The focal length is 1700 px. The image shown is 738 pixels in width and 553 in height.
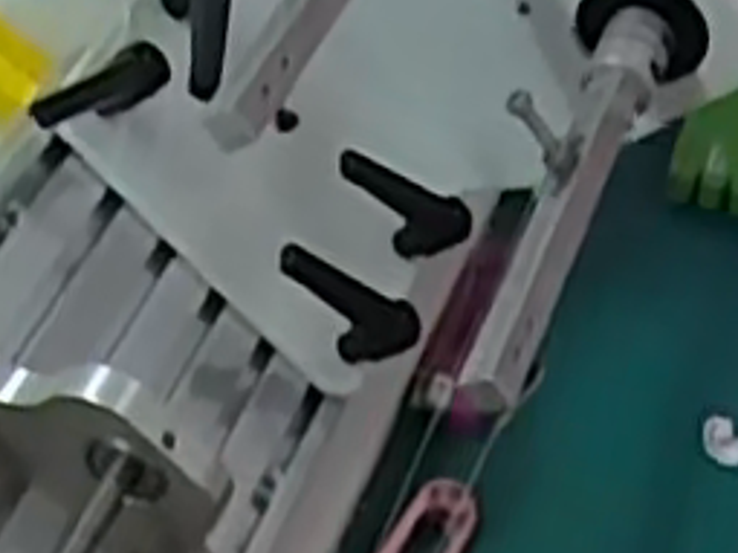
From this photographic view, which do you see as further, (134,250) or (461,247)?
(461,247)

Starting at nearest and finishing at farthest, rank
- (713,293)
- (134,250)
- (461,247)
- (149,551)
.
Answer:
(149,551) → (134,250) → (461,247) → (713,293)

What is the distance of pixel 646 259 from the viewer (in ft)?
1.912

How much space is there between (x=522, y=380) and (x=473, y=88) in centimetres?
13.9

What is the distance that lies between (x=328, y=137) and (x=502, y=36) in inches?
2.49

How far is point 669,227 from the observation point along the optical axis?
597mm

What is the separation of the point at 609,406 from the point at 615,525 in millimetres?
44

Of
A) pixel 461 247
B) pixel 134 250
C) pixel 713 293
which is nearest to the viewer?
pixel 134 250

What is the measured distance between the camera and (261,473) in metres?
0.462

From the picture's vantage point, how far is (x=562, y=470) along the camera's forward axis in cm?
52.3

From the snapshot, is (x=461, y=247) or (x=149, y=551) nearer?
(x=149, y=551)

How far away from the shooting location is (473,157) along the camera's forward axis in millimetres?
524

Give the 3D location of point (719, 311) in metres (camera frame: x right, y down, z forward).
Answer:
(0.115, 0.011, 0.567)

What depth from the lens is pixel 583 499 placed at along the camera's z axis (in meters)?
0.516

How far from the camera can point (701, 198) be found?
1.974 feet

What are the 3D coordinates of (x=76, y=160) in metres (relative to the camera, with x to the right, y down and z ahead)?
(-0.077, -0.031, 0.448)

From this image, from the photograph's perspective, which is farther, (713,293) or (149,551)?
(713,293)

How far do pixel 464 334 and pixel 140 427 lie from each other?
0.227 metres

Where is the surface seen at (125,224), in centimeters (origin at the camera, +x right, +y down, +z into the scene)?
(-6.6, -1.4, 45.8)

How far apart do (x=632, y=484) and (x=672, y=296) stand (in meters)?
0.077

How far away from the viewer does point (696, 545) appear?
0.506 m

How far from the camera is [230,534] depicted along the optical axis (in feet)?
1.500

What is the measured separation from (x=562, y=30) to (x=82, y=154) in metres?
0.140
